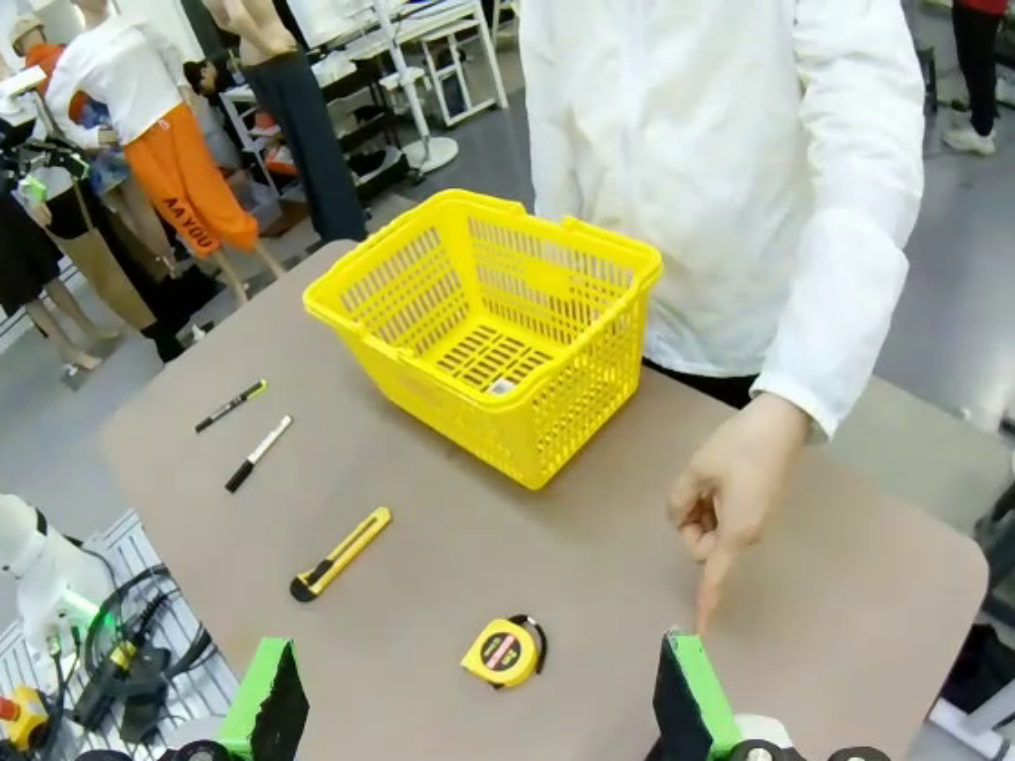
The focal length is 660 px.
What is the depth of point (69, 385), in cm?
301.2
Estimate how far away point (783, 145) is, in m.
0.571
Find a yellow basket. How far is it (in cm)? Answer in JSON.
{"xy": [495, 321], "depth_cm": 90.1}
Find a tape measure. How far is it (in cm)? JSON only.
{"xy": [512, 647], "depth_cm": 58.9}
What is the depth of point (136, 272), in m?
2.494
